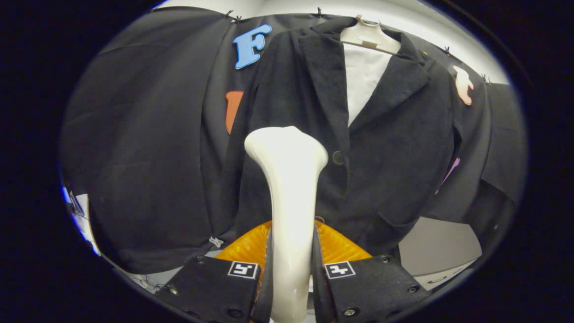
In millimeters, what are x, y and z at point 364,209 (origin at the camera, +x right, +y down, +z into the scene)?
(119, 86, 215)

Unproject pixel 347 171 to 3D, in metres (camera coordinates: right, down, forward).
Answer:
(0.085, 0.016, 0.209)

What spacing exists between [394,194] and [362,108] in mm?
157

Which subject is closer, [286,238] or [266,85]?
[286,238]

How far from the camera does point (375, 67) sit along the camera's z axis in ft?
0.585

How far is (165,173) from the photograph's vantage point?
26.73 inches

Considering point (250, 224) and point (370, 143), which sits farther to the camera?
point (250, 224)

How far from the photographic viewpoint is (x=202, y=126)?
0.821m

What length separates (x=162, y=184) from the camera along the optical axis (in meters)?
0.682

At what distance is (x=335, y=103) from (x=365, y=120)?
0.167 feet

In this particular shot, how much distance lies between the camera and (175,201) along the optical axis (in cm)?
77.6

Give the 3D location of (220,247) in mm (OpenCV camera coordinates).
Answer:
(-613, 883, 1124)

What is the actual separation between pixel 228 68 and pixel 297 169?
919 millimetres

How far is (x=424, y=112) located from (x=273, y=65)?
268 mm

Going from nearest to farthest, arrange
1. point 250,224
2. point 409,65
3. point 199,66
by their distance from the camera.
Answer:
point 409,65
point 250,224
point 199,66

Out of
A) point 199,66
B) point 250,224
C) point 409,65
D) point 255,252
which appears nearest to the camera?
point 255,252

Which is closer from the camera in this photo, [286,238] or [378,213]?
[286,238]

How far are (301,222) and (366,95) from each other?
8.26 inches

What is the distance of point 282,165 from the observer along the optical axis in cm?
12.8

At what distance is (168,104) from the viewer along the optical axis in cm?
54.9

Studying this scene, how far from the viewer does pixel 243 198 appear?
0.906 feet

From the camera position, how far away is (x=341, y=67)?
0.640 ft

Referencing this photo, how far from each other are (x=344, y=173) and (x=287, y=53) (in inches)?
9.56
